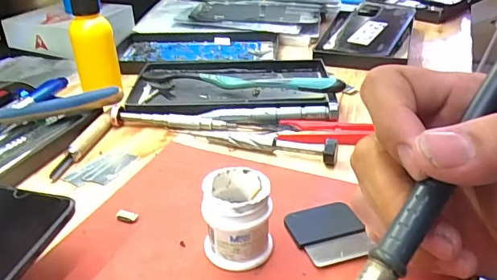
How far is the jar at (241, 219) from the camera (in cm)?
22.8
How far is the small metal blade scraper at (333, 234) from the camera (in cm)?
24.5
